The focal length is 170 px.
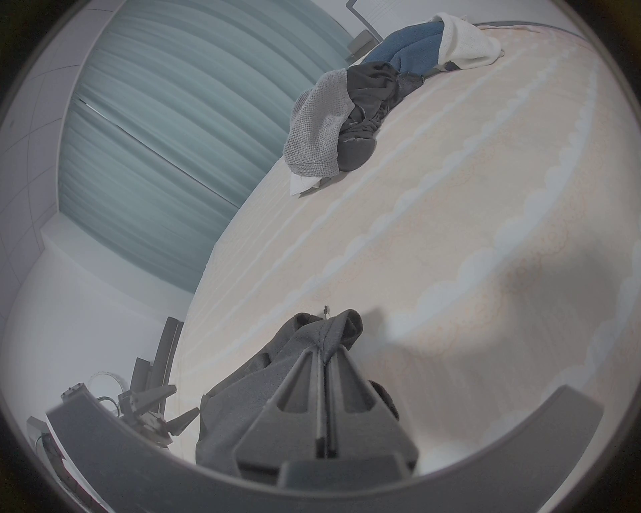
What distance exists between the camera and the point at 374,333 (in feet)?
0.328

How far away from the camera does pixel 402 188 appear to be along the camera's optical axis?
0.455ft

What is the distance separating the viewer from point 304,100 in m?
0.231

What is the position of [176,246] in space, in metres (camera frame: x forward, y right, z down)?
(1.607, -1.630, -0.125)

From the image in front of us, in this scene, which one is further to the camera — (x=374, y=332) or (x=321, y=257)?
(x=321, y=257)

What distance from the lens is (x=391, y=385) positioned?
0.077 meters

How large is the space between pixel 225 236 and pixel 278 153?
80.5 centimetres

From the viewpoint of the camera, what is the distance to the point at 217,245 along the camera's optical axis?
1160 mm

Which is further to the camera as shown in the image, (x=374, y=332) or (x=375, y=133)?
(x=375, y=133)

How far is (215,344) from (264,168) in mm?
1403

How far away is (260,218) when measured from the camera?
46.9 centimetres

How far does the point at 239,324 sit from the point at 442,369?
0.870 ft

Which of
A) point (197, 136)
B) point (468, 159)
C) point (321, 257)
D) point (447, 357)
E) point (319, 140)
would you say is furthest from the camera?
point (197, 136)

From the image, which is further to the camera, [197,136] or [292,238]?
[197,136]

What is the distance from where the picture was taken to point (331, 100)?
19.4 cm

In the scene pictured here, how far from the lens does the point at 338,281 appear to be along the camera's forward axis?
14.4 cm

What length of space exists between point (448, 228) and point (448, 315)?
54 mm

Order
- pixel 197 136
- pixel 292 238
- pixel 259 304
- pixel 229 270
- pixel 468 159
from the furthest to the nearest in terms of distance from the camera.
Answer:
pixel 197 136
pixel 229 270
pixel 292 238
pixel 259 304
pixel 468 159

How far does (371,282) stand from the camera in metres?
0.121

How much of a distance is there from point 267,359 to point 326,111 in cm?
30.7

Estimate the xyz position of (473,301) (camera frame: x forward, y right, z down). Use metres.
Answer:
(0.068, 0.077, 0.022)

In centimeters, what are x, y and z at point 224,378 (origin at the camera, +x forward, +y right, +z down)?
(19.2, -13.3, 17.0)

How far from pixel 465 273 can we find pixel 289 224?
0.251 meters
